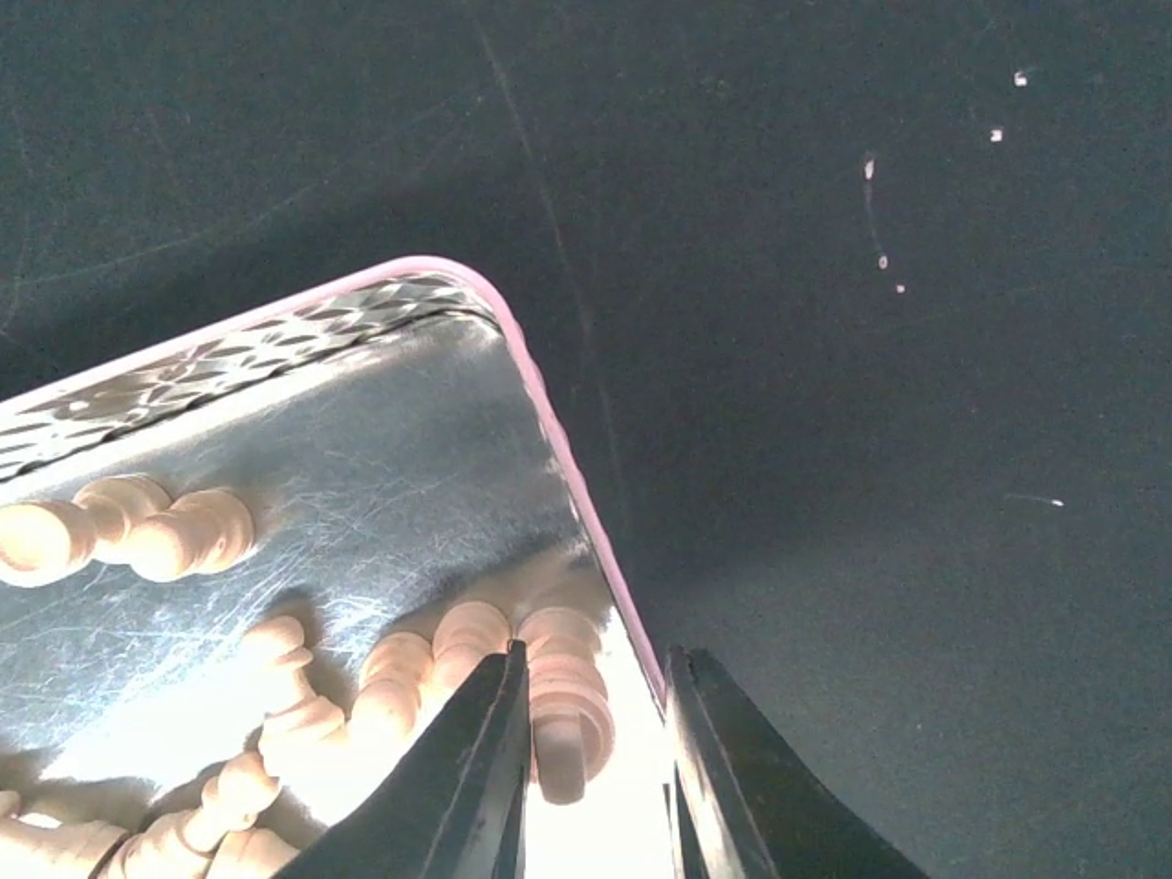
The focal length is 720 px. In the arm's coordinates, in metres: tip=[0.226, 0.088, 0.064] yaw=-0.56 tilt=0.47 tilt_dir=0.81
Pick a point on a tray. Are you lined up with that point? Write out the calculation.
Tray: pixel (372, 411)
Going straight down, the gripper lands at: (578, 625)
Offset right in the image ≈ -0.039 m
Offset up in the image ≈ 0.040 m
Image right, in the arm's axes = (cos(yaw), sin(yaw)) = (cos(-0.56), sin(-0.56)) = (0.847, -0.531)
Image up, in the arm's axes = (-sin(yaw), cos(yaw)) = (0.531, 0.847)
Move = offset right · image right + offset up · image up = -0.039 · (0.847, -0.531) + 0.040 · (0.531, 0.847) = (-0.012, 0.055) m
New position = tip + move = (0.226, 0.088) + (-0.012, 0.055) = (0.214, 0.143) m
Length of the move = √((-0.012)² + 0.055²) = 0.056 m
Lined up (within 0.02 m)? 0.056 ≥ 0.02, so no
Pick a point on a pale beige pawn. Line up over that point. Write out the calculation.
Pale beige pawn: pixel (206, 531)
Going straight down, the gripper lands at: (578, 625)
Offset right in the image ≈ -0.064 m
Offset up in the image ≈ 0.019 m
Image right, in the arm's axes = (cos(yaw), sin(yaw)) = (cos(-0.56), sin(-0.56)) = (0.847, -0.531)
Image up, in the arm's axes = (-sin(yaw), cos(yaw)) = (0.531, 0.847)
Move = offset right · image right + offset up · image up = -0.064 · (0.847, -0.531) + 0.019 · (0.531, 0.847) = (-0.044, 0.050) m
New position = tip + move = (0.226, 0.088) + (-0.044, 0.050) = (0.182, 0.138) m
Length of the move = √((-0.044)² + 0.050²) = 0.067 m
Lined up before moving (within 0.02 m)? 0.067 ≥ 0.02, so no
